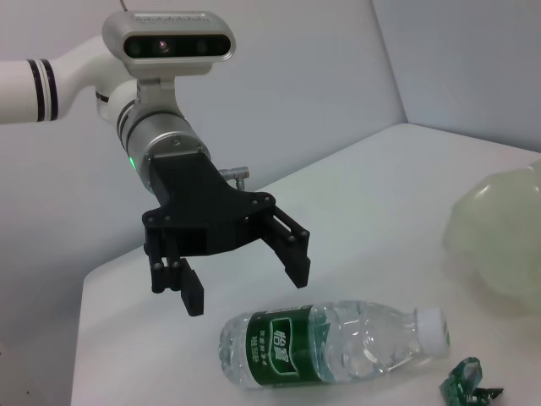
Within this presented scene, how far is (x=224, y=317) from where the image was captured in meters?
0.548

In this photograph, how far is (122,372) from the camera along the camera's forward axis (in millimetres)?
526

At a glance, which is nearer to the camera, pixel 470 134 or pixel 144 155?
pixel 144 155

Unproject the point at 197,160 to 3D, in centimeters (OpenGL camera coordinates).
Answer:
(-5.9, 3.3, -38.1)

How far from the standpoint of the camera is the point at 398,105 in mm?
898

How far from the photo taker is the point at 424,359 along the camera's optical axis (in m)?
0.394

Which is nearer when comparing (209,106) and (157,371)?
(157,371)

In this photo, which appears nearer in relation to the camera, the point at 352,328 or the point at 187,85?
the point at 352,328

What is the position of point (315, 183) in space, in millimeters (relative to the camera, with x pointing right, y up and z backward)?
(62, 33, -799)

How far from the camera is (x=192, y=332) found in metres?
0.543

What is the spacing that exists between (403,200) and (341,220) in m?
0.080

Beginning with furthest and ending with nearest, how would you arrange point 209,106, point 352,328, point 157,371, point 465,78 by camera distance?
point 209,106, point 465,78, point 157,371, point 352,328

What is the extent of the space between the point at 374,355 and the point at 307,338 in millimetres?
51

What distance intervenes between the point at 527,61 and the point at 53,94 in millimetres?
508

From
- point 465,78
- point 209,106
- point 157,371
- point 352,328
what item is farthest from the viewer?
point 209,106

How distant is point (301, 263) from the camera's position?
1.017 ft

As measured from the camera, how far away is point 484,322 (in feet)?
1.331

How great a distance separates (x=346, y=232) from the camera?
2.034 ft

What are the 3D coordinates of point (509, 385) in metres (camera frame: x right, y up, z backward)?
(0.156, -0.121, -0.347)

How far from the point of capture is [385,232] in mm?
586

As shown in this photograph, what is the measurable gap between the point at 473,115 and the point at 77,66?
526mm

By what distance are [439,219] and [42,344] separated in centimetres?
65.9

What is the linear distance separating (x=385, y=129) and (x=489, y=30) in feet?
0.989
